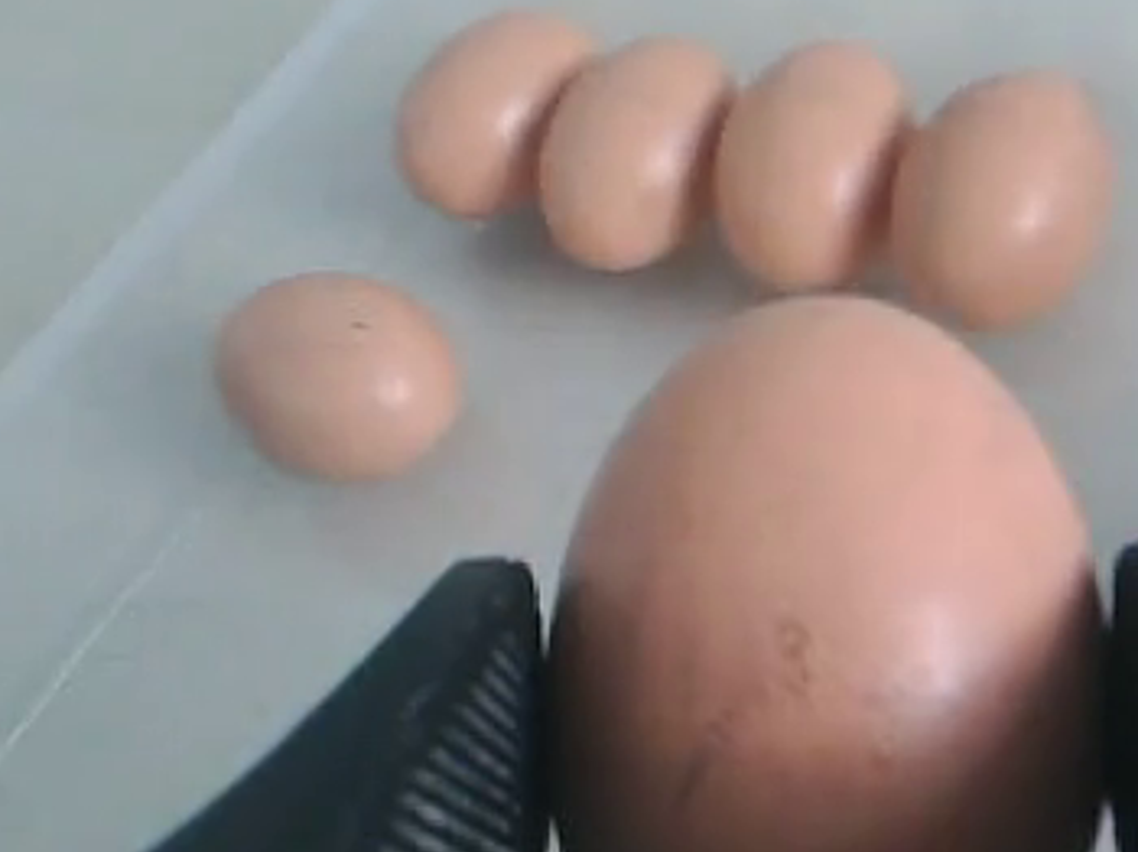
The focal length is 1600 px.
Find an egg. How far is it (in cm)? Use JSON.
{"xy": [824, 652], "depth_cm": 9.6}
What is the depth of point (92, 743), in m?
0.328
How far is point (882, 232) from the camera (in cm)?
32.5
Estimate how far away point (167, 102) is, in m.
0.469
